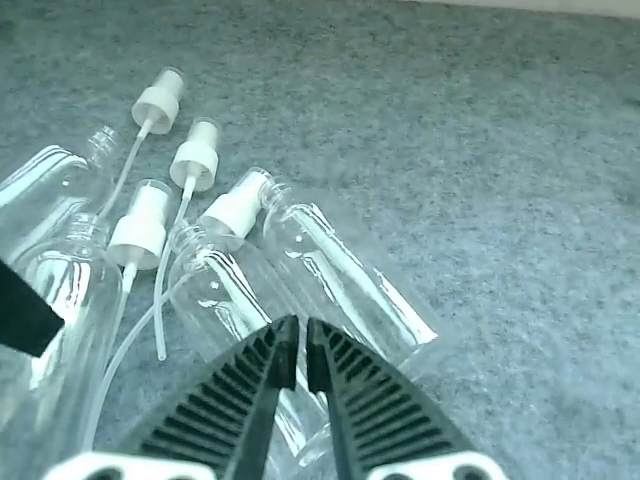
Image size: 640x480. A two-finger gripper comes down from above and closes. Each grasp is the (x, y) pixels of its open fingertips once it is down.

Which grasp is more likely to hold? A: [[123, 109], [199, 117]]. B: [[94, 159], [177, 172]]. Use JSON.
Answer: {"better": "A", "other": "misses"}

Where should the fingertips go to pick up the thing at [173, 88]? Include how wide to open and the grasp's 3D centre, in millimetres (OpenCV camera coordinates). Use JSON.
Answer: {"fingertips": [[130, 108], [197, 122]], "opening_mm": 43, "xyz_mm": [-101, -76, 274]}

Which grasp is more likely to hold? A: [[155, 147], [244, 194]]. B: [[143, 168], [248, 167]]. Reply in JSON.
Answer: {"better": "B", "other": "blocked"}

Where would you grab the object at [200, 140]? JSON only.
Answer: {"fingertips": [[155, 167], [238, 169]]}

